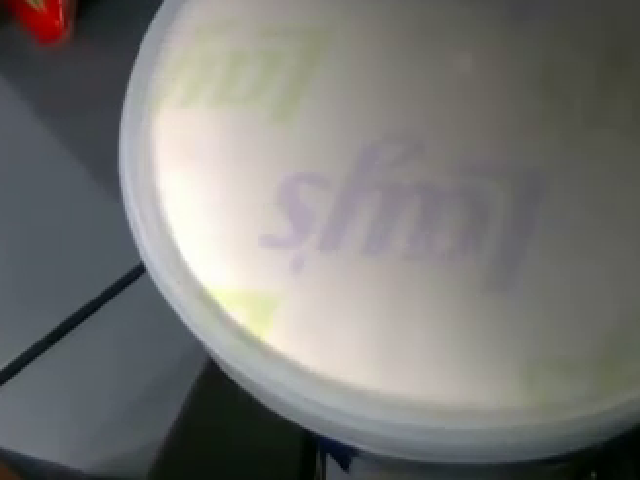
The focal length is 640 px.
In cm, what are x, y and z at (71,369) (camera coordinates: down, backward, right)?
(5.7, -29.3, -10.7)

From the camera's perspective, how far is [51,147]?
35.4 cm

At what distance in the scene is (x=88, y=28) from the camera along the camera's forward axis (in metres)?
0.40

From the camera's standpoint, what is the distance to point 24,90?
0.38 metres

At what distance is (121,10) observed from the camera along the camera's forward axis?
40.1 cm

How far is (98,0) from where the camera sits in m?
0.41

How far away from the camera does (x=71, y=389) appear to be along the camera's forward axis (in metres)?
0.29

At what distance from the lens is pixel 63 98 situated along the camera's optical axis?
370 mm

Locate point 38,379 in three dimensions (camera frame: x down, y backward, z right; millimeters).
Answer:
(60, -292, -120)

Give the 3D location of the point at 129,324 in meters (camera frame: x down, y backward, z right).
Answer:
(0.038, -0.300, -0.084)

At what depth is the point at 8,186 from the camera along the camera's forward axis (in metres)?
0.34

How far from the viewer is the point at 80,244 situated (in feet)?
1.06
